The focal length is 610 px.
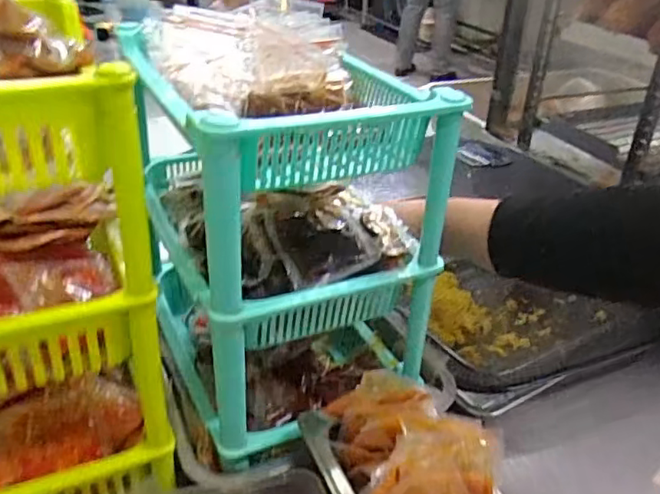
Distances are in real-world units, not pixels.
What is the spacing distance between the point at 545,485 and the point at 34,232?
50.6cm

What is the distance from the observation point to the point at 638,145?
762mm

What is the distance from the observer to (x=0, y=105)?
32.3cm

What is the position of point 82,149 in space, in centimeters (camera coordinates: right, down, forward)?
(-14.5, -5.7, 35.9)

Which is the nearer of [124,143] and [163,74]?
[124,143]

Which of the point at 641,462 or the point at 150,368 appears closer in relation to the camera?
the point at 150,368

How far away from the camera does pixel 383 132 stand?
432 millimetres

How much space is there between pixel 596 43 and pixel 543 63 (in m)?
0.076

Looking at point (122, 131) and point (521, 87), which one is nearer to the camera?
point (122, 131)

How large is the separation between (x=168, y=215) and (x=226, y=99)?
0.497 ft

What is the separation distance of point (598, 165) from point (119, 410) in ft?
2.368

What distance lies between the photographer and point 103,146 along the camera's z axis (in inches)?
14.32

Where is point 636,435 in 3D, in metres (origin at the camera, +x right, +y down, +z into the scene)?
(0.316, 0.194, 0.632)

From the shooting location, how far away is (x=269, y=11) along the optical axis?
60.7cm

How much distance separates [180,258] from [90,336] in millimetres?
103

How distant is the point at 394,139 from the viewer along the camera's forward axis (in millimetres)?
442

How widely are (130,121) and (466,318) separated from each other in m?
0.498

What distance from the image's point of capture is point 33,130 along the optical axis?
342 mm

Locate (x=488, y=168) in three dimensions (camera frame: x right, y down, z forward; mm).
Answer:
(193, -96, 746)

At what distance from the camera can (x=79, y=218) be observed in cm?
52.3

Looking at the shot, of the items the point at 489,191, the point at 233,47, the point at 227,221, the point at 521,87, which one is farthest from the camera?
the point at 521,87

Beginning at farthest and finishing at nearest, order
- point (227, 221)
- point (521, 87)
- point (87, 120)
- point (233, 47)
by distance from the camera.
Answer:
point (521, 87) > point (233, 47) > point (227, 221) > point (87, 120)

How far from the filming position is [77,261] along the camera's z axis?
49.7 centimetres
